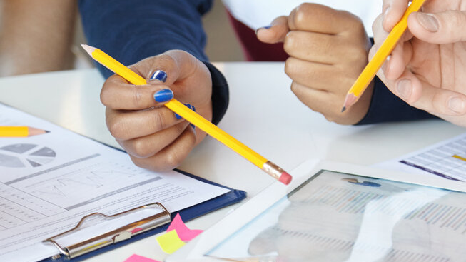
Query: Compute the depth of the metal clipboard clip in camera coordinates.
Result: about 0.748 m
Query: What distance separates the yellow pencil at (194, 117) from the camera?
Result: about 0.790 m
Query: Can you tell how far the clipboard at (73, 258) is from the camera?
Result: about 0.722 m
